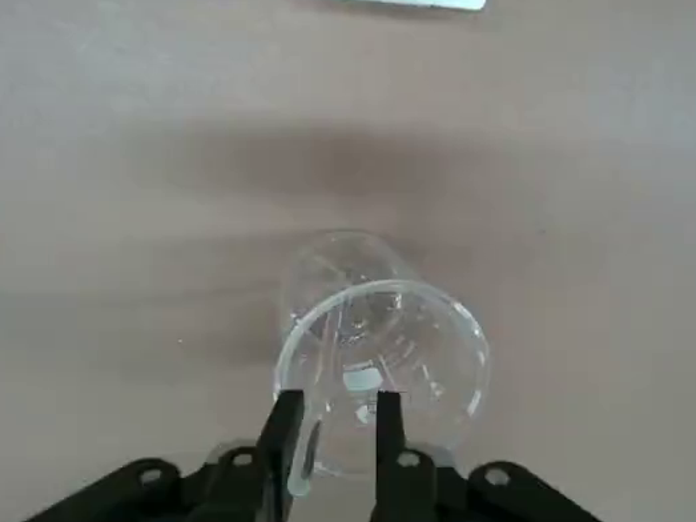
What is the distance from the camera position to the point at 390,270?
27.2 cm

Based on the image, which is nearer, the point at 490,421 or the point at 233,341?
the point at 233,341

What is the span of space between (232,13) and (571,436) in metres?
0.314

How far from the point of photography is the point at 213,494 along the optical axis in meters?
0.097

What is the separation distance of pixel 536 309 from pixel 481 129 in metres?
0.111

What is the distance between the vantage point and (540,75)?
26.1 cm

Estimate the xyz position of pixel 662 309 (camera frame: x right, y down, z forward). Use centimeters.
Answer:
(19.6, 3.0, 31.3)

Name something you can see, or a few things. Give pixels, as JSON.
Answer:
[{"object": "thin glass rod", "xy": [306, 449]}, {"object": "larger glass vessel", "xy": [379, 370]}]

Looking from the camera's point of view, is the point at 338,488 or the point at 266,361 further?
the point at 338,488

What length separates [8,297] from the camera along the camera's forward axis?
0.832 ft

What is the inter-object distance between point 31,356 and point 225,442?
0.356ft

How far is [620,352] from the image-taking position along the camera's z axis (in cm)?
31.6

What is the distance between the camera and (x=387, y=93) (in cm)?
25.3

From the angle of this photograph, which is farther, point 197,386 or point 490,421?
point 490,421

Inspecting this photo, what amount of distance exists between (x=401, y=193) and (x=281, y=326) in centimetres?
9.5

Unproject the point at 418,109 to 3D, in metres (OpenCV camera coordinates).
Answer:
(0.036, -0.076, 0.257)

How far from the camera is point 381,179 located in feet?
0.868

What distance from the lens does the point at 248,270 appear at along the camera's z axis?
267 millimetres
